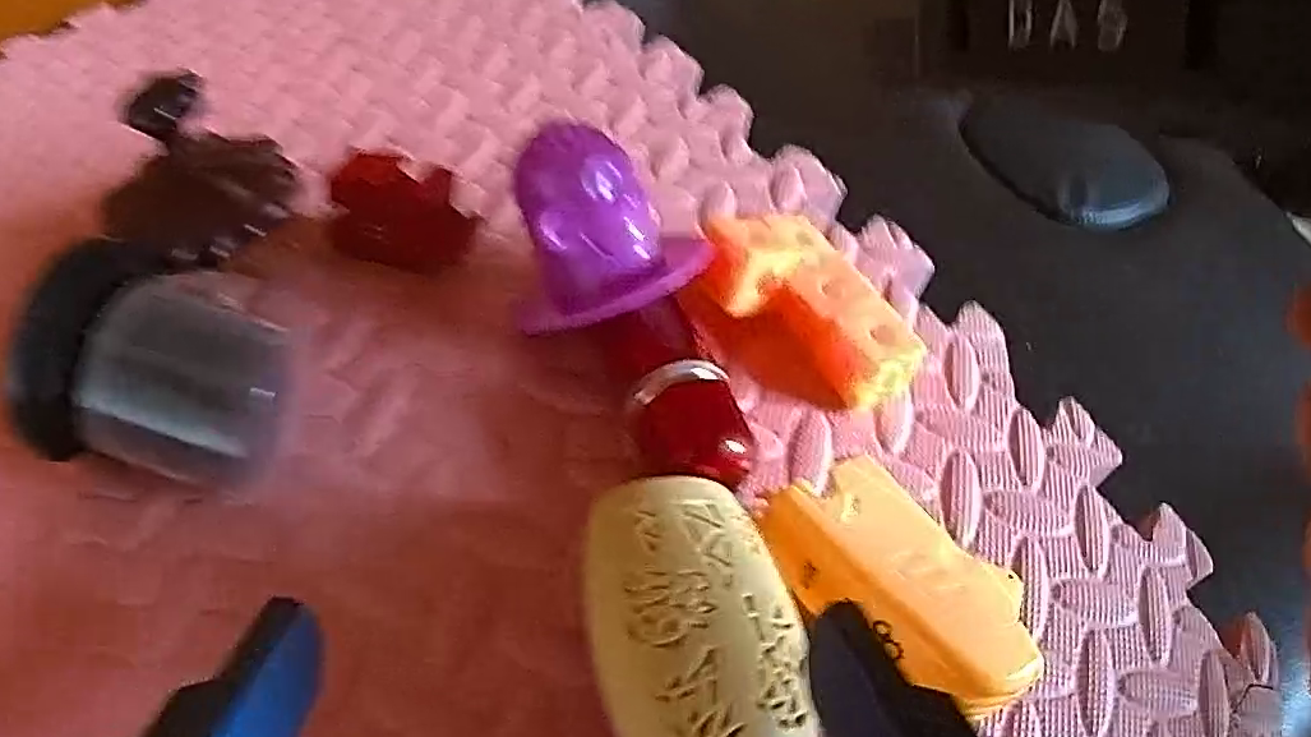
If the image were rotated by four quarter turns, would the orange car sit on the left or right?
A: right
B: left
A
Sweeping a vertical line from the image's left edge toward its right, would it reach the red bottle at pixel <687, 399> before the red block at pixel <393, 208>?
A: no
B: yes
A
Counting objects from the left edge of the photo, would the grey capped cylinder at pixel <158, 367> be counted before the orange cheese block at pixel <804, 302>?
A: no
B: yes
B
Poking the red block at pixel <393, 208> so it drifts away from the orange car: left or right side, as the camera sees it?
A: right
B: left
A
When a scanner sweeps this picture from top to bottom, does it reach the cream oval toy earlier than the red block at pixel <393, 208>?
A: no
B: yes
A
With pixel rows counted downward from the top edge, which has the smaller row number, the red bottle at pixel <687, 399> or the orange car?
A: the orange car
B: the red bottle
B
